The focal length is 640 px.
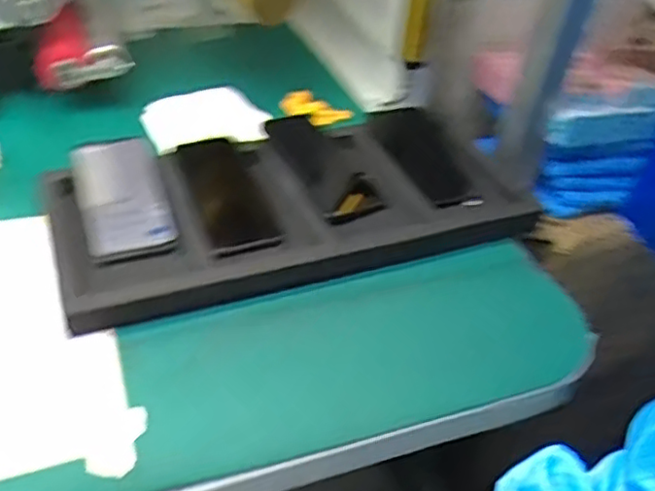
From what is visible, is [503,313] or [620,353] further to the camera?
[620,353]

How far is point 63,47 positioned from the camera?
80.4 cm

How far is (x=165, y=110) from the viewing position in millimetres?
837

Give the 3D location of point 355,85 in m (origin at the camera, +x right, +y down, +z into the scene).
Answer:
(0.045, -0.260, 1.049)

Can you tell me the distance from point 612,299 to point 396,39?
1.265 feet

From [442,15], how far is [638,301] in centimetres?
44.9

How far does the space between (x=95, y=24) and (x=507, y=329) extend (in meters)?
0.694

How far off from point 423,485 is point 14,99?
898 millimetres

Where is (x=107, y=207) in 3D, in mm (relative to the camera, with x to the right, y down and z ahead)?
(-218, -38, 638)

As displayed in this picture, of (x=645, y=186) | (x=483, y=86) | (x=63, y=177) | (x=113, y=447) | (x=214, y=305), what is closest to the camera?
(x=113, y=447)

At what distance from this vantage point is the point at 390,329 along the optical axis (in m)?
0.627

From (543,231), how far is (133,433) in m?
0.519

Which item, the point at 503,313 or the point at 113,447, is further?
the point at 503,313

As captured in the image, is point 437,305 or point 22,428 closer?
point 22,428

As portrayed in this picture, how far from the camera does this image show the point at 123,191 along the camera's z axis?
2.175 feet

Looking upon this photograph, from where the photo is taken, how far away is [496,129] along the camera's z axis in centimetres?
90.5

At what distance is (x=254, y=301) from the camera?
1.949 feet

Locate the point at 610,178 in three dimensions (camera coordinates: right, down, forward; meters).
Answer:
(0.339, -0.081, 0.772)

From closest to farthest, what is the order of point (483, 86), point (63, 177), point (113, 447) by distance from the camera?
point (113, 447), point (63, 177), point (483, 86)

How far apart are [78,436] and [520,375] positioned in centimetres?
39.1

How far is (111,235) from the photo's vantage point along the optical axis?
618 mm

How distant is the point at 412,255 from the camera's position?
61.2 centimetres

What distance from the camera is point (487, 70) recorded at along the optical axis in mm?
857
